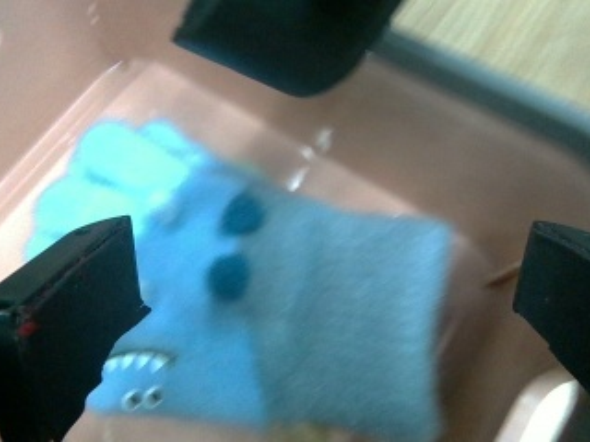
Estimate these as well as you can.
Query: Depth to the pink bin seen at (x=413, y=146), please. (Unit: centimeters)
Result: Looks like 15 centimeters.
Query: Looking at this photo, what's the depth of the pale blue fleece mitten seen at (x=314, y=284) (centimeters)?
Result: Its depth is about 11 centimeters.
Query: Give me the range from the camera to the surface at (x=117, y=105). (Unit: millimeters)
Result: I'd estimate 228 millimeters.
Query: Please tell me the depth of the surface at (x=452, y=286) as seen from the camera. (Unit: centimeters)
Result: Depth: 17 centimeters.
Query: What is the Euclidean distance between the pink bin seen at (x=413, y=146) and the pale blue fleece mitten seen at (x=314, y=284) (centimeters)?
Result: It's about 7 centimeters.
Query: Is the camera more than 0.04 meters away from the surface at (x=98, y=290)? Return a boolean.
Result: true
